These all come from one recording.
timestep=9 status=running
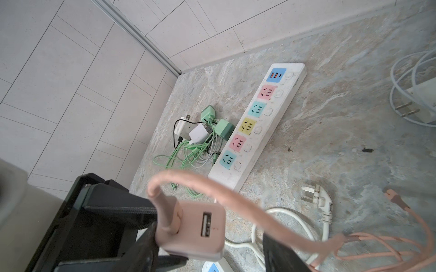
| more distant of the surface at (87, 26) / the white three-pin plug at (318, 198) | the surface at (87, 26) |
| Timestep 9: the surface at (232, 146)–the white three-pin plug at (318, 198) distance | 18.3 cm |
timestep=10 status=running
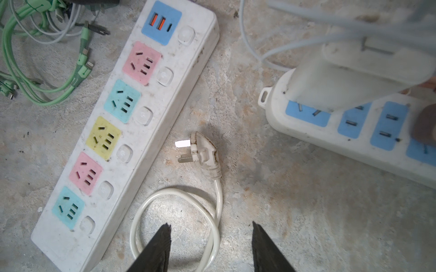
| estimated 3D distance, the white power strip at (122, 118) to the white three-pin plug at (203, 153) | 9.2 cm |
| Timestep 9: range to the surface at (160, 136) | 66.1 cm |
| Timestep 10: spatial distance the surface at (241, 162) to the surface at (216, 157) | 3.0 cm |
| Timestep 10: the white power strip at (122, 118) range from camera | 16.0 cm |
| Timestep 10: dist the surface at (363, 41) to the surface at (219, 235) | 16.7 cm |
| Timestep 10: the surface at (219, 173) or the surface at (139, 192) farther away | the surface at (139, 192) |
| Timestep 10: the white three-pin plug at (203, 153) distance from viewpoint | 14.8 cm |
